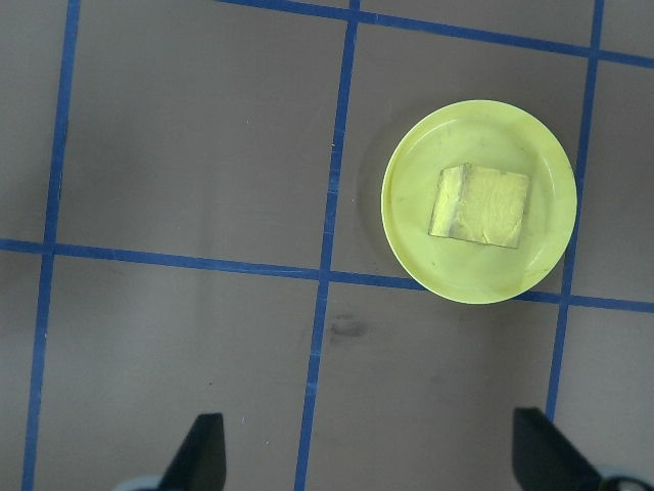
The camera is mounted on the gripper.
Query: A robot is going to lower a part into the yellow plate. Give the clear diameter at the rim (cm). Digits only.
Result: 17.4
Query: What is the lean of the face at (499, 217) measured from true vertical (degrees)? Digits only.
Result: 89
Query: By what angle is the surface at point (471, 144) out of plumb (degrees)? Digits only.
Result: 89
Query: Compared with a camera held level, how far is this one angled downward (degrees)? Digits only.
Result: 84
